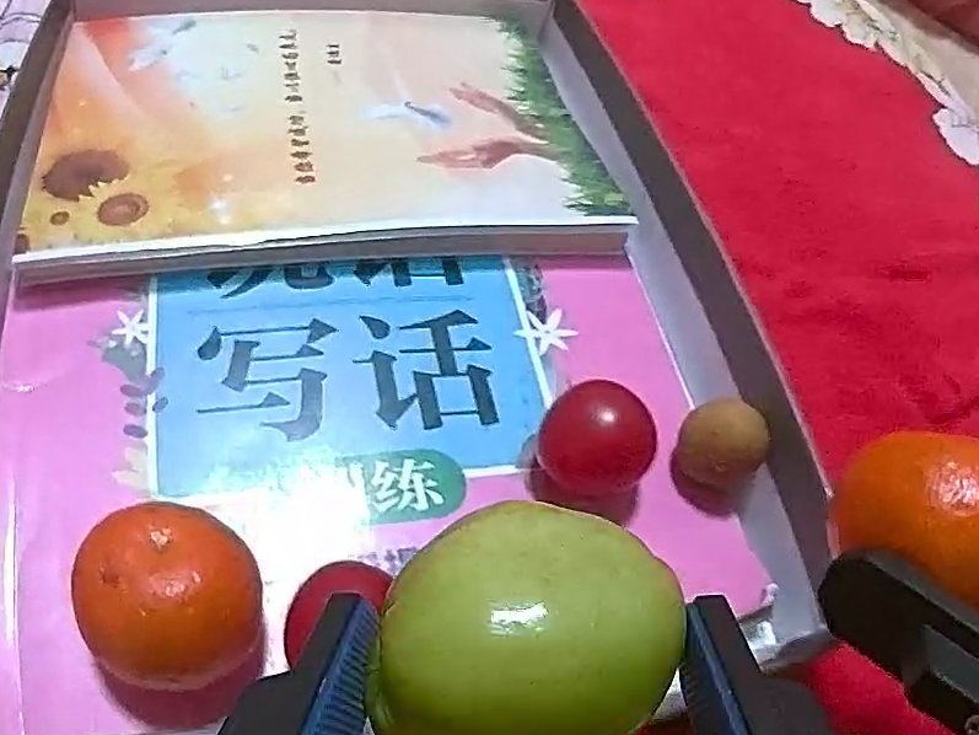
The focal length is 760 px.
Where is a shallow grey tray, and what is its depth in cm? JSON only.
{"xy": [710, 327], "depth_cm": 24.1}
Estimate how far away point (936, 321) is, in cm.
29.8
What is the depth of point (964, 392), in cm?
28.5
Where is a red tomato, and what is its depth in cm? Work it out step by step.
Pixel: (595, 444)
Endpoints: (549, 410), (645, 470)
Size in the image = √((645 - 549)² + (470 - 410)²) = 113 px
True size ≈ 3.0 cm
Distance = focal length × true size / size in the image = 760 × 3.0 / 113 = 20.2 cm
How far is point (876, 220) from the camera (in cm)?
31.8
